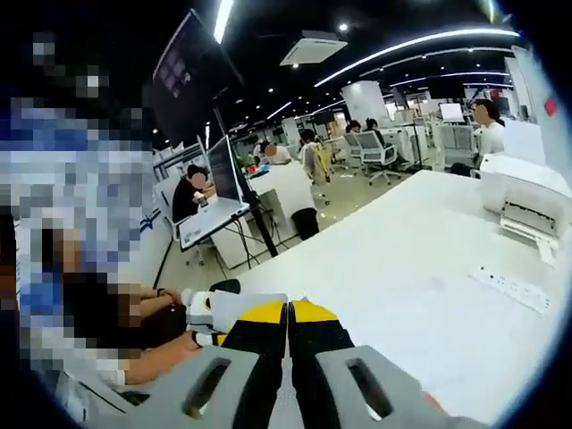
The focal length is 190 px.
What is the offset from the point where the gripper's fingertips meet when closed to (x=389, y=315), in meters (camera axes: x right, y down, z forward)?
(0.167, 0.116, 0.131)

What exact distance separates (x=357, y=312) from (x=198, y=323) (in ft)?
0.940

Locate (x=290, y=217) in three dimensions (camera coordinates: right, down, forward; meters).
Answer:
(0.047, 0.010, 2.092)

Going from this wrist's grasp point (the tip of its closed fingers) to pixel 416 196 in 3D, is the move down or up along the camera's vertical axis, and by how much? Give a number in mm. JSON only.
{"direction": "up", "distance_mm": 133}

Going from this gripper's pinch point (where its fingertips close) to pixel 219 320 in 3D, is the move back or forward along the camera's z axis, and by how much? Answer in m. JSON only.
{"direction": "forward", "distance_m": 0.123}

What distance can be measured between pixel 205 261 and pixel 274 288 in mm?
2145

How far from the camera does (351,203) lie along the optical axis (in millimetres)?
2501

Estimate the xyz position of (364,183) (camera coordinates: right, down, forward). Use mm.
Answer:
(1340, -572, 3023)

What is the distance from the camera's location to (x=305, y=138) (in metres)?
2.534

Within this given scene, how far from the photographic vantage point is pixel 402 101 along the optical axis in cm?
226.9

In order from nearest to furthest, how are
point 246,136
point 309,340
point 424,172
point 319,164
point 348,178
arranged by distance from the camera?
1. point 309,340
2. point 424,172
3. point 319,164
4. point 348,178
5. point 246,136

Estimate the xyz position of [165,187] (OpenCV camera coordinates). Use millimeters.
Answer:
(-2724, -665, 3568)

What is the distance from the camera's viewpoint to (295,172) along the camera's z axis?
206.6 cm

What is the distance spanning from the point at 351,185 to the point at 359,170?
932 millimetres

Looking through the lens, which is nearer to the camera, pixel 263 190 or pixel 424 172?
pixel 424 172

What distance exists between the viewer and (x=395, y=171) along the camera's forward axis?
2.818 m

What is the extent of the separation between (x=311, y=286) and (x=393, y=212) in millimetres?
374

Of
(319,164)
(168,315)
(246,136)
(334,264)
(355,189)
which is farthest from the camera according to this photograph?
(246,136)

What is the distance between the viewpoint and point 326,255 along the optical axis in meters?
0.482

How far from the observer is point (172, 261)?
2.614 meters

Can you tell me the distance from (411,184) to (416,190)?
7.9cm

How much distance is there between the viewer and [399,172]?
9.162 feet

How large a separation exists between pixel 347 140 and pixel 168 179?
3909mm

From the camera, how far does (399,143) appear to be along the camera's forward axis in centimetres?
257.0

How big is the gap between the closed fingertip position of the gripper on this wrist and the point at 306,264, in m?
0.360

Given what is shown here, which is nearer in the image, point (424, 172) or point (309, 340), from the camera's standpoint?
point (309, 340)

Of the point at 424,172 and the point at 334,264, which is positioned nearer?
the point at 334,264
